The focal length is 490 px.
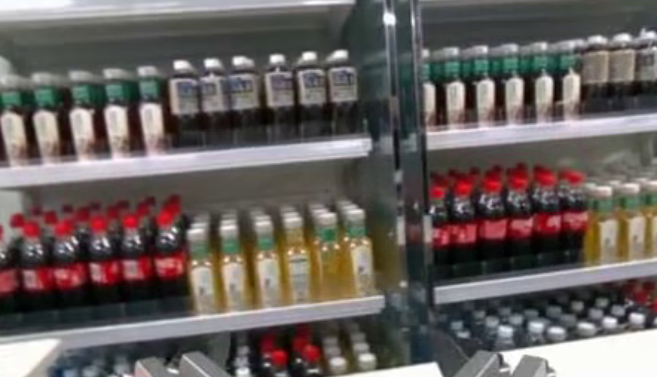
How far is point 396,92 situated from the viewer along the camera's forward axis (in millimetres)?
994

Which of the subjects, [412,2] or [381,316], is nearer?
[412,2]

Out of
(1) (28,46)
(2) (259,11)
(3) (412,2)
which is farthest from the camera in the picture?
(1) (28,46)

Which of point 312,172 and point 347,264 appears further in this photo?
point 312,172

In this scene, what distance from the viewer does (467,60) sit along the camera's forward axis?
1182 millimetres

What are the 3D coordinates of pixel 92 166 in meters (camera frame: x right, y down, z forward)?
(-0.488, -0.045, 0.990)

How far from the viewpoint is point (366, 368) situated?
111.6 centimetres

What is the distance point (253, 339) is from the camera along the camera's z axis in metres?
1.233

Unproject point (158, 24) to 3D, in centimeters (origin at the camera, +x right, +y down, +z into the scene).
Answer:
(-39.6, -37.9, 114.0)

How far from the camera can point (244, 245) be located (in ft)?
3.631

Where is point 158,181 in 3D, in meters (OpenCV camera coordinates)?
(-0.459, -0.018, 1.299)

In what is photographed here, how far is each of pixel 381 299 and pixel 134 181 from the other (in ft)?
2.336

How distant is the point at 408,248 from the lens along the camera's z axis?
1.021 meters

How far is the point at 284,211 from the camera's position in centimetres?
120.7

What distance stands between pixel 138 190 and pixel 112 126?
31.4 centimetres

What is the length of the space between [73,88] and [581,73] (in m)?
1.163

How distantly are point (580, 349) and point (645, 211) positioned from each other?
0.776 m

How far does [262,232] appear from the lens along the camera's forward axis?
107.6cm

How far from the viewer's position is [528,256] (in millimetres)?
1192

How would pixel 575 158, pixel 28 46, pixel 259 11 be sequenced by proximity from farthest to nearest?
pixel 575 158, pixel 28 46, pixel 259 11

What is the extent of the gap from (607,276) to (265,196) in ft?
2.890

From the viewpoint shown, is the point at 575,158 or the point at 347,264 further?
the point at 575,158

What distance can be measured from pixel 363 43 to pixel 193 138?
0.425 m
